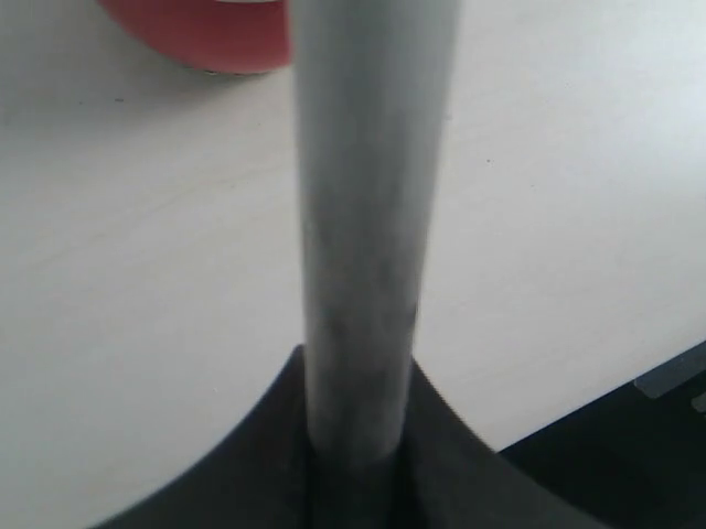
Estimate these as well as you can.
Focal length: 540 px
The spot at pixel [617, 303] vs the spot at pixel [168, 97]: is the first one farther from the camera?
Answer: Yes
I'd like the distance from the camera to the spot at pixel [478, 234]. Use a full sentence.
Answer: Relative to the camera, the spot at pixel [478, 234] sits at a depth of 304 millimeters.
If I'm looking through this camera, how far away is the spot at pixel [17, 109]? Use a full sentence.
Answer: The z-distance from the camera to the spot at pixel [17, 109] is 255 millimeters.
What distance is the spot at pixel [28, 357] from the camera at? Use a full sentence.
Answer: The spot at pixel [28, 357] sits 256 millimeters from the camera.
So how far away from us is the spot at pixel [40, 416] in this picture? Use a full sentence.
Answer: The range from the camera to the spot at pixel [40, 416] is 256 millimeters.
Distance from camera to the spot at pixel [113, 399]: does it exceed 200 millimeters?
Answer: Yes
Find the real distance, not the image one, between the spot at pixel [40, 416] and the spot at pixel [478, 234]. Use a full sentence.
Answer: The distance of the spot at pixel [40, 416] from the spot at pixel [478, 234] is about 238 millimeters.
